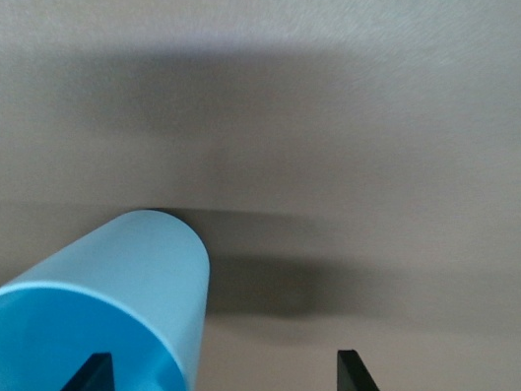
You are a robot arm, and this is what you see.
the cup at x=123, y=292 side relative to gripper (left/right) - Left
